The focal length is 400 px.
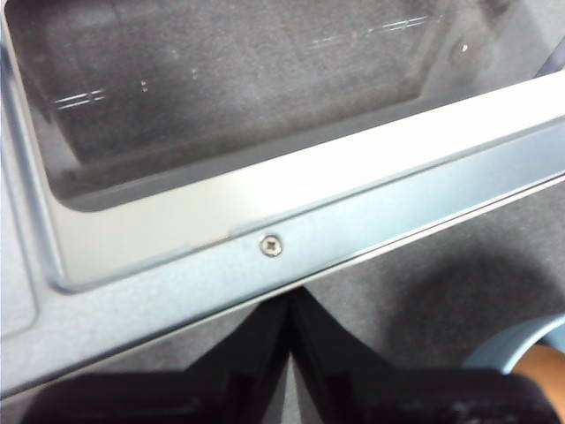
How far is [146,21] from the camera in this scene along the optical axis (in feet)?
0.664

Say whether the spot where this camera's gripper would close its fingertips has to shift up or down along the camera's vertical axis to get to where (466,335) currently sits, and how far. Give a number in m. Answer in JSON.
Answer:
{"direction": "down", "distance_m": 0.031}

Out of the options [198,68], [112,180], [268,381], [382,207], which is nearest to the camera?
[268,381]

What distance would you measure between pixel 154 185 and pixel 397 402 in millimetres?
152

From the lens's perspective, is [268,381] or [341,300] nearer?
[268,381]

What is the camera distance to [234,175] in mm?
107

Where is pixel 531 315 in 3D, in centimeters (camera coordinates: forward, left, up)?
(20.8, -12.5, -5.3)

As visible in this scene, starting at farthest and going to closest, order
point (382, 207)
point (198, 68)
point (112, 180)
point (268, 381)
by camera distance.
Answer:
point (198, 68)
point (112, 180)
point (382, 207)
point (268, 381)

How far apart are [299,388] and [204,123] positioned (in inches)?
5.31

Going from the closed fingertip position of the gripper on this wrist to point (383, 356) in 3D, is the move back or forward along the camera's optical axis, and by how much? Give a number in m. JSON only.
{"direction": "forward", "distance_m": 0.065}

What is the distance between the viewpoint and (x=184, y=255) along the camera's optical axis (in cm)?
10.1

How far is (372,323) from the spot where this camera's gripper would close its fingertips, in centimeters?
8.0

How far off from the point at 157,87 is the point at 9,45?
89mm

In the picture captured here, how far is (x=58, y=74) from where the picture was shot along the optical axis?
0.187 meters

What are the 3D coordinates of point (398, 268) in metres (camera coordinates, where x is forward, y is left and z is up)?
(0.199, -0.054, -0.028)

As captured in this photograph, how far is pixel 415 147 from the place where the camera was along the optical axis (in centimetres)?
11.8

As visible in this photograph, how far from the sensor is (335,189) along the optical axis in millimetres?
111

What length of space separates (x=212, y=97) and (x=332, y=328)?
0.143m

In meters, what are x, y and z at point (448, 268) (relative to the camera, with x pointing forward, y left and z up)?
(0.204, -0.081, -0.028)

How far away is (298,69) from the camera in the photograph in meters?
0.214

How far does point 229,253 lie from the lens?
10.3cm

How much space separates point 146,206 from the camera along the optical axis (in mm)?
102

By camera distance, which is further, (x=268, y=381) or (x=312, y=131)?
(x=312, y=131)

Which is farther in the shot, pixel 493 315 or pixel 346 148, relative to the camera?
pixel 493 315

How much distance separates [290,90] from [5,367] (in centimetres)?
16.9

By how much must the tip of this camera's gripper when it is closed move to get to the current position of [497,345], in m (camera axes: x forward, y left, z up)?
(0.035, -0.081, -0.023)

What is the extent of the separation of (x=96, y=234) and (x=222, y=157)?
10.2 centimetres
